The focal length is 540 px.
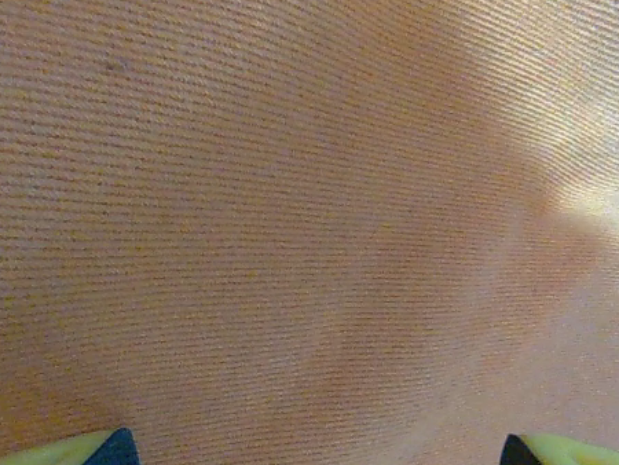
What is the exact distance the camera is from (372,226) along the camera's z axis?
0.131 meters

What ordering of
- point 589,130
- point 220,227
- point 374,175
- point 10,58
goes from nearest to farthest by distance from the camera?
point 10,58, point 220,227, point 374,175, point 589,130

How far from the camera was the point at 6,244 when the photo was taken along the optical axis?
84mm

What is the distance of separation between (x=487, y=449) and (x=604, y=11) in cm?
15.6

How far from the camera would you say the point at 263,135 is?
11.1cm

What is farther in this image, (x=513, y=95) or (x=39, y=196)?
(x=513, y=95)

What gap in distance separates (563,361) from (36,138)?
0.619ft

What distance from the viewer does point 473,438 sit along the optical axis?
0.545 feet

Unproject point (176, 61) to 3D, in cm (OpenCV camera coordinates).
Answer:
(-2.4, -3.1, 9.8)

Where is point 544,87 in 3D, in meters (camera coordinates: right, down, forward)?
(0.075, -0.046, 0.173)

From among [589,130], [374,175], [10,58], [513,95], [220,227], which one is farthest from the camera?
[589,130]

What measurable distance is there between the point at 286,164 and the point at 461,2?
0.071 metres

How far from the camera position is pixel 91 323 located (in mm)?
92

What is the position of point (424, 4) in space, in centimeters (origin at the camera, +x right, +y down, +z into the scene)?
(2.9, -5.6, 13.6)

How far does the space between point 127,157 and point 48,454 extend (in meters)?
0.049

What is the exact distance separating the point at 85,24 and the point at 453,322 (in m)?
0.118

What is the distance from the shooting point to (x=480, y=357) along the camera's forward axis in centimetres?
16.4

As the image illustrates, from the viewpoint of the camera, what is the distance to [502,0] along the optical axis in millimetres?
156

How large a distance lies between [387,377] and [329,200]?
0.166ft

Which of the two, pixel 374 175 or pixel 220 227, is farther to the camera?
pixel 374 175

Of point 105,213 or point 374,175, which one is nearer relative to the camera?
point 105,213

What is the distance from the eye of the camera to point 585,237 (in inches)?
7.85

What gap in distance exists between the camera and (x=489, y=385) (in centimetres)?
16.8
